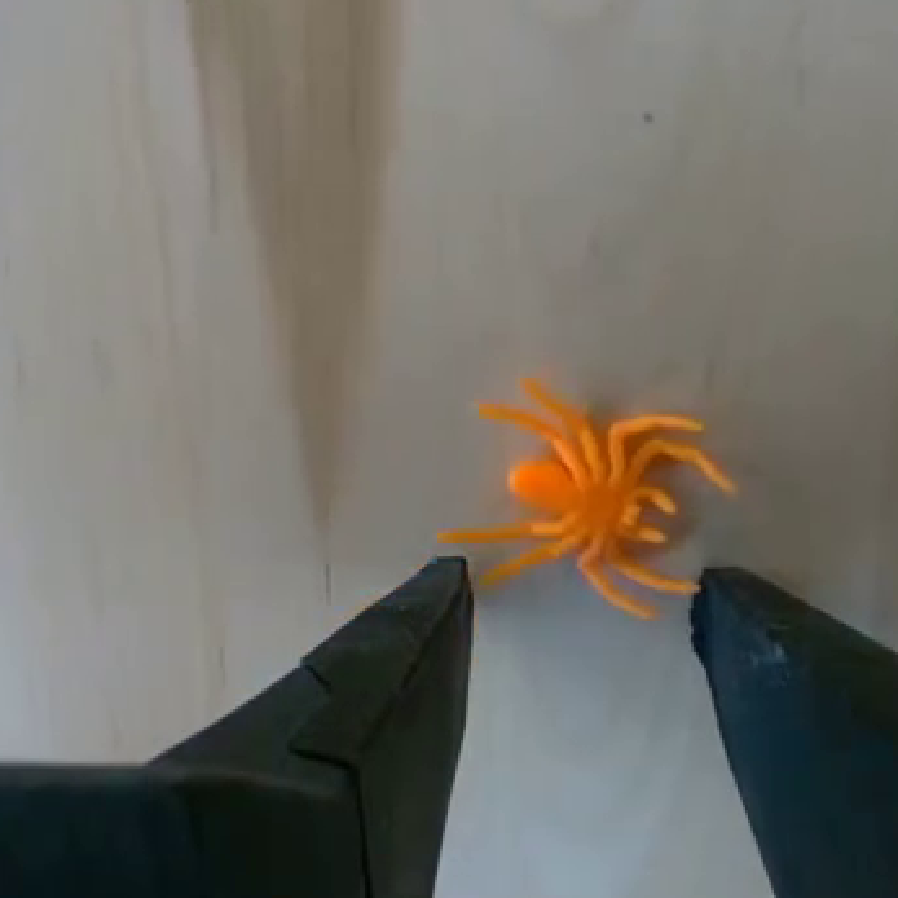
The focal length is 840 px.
What's the distance from my viewpoint to the orange spider? Report lengths in metres. Roughly is fine.

Depth: 0.10 metres.

Which way and how far, horizontally and vertically, to line the fingers up with the orange spider? Report lengths in metres. Roughly is fine.

Shift it 0.00 metres left and 0.02 metres up.

